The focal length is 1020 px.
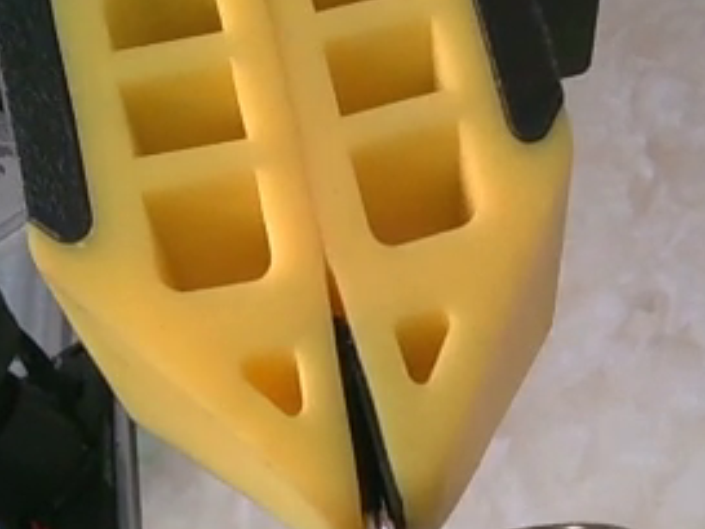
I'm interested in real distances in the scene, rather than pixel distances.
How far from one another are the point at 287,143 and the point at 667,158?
41.3 centimetres

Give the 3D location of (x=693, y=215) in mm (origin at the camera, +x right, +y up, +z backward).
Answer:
(151, 22, -443)

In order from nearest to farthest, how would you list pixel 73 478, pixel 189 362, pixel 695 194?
pixel 189 362 < pixel 695 194 < pixel 73 478

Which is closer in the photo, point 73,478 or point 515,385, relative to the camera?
point 515,385

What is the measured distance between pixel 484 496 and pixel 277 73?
0.336 meters

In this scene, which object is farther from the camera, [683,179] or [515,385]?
[683,179]

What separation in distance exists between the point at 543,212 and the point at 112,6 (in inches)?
1.79

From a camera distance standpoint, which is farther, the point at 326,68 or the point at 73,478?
the point at 73,478

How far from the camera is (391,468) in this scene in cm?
8.7

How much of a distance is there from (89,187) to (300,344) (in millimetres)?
24

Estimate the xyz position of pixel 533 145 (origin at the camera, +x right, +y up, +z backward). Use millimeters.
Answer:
(17, 11, -93)

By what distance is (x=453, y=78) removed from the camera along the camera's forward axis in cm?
9.4

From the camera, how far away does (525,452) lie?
1.343ft

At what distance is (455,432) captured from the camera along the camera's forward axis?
0.088m

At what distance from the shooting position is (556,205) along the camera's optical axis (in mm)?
93

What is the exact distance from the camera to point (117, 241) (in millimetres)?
91

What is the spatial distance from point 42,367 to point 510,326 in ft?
1.640

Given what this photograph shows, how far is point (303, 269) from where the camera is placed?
90mm

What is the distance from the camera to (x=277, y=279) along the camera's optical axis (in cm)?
9.0

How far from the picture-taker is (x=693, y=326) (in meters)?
0.406

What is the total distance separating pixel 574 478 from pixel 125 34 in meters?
0.327

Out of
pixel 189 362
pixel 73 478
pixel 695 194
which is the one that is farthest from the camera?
pixel 73 478

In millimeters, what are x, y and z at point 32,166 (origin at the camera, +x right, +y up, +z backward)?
(-29, 9, -93)
